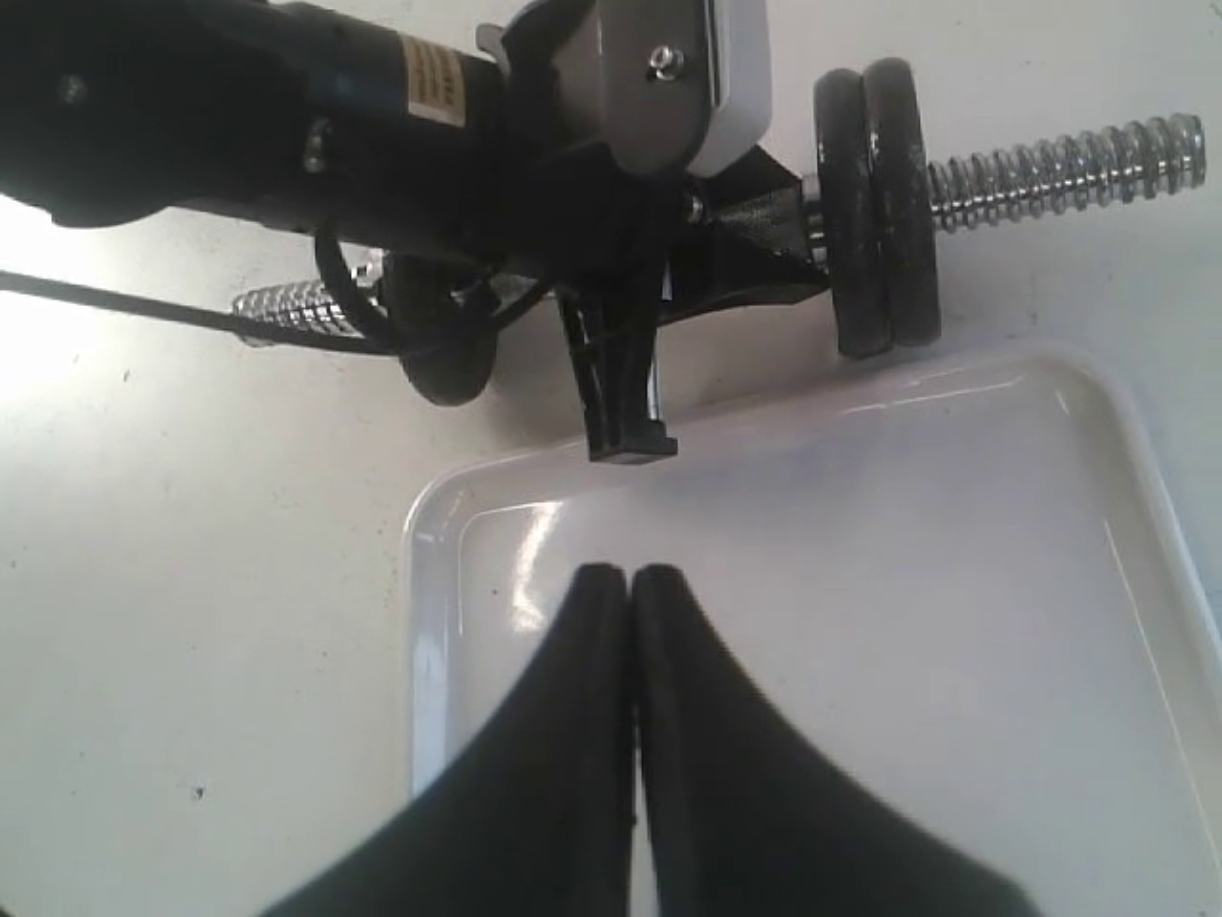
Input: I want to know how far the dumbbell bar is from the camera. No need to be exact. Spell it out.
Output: Two hundred eighty-eight millimetres
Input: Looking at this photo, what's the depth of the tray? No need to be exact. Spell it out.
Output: Three hundred three millimetres
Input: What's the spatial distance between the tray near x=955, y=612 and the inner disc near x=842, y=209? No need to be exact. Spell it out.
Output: One hundred thirty-three millimetres
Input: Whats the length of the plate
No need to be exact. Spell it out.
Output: Eighty-six millimetres
